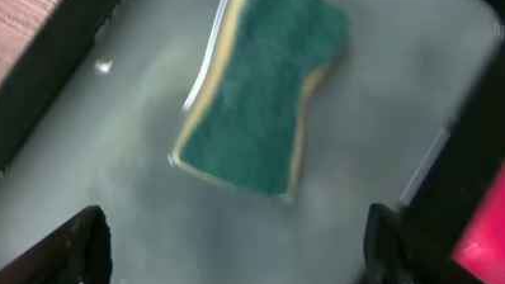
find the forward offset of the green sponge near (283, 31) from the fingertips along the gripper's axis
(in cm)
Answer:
9.4 cm
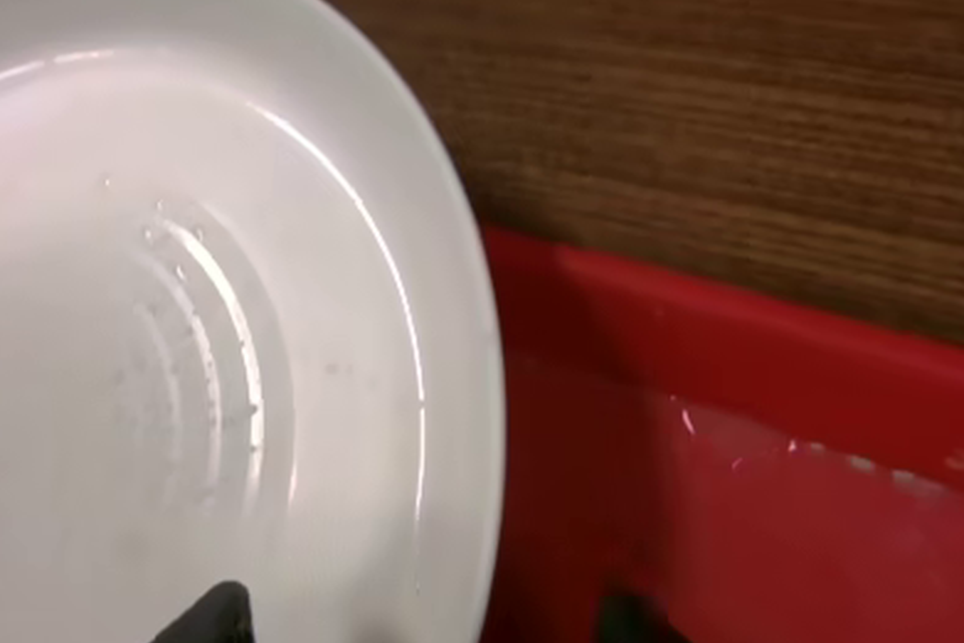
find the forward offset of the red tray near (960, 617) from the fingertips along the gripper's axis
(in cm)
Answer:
0.7 cm
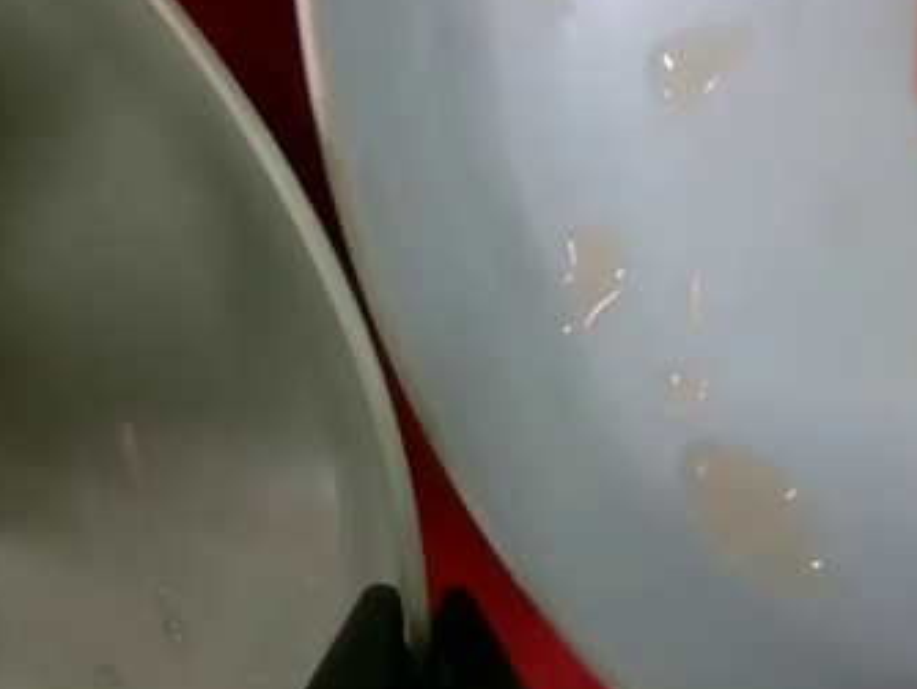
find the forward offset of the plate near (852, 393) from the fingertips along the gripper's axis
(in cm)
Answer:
0.8 cm
